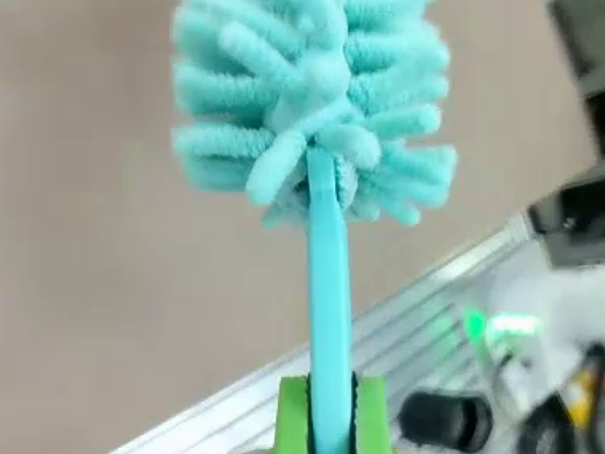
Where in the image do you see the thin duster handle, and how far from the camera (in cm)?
(328, 275), 13.9 cm

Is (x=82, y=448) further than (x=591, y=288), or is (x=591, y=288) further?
(x=591, y=288)

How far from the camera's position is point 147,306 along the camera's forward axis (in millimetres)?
455

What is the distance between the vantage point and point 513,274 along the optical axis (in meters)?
0.862

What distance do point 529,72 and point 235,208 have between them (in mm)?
518

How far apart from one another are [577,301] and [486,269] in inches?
6.59

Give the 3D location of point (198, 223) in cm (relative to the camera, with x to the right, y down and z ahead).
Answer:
(-8.8, -0.4, 48.9)

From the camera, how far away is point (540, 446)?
0.876 m

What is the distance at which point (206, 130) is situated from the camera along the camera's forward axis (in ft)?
0.502

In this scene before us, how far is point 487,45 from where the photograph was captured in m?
0.737

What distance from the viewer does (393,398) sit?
2.449 feet

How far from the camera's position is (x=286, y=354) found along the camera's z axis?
513 mm

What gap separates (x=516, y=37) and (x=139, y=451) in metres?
0.738

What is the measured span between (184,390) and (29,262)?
0.535ft

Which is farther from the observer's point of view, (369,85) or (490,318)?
(490,318)

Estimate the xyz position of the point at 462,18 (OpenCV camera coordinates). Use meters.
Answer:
(0.212, -0.278, 0.718)

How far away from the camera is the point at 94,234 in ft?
1.447

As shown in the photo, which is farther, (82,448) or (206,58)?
(82,448)
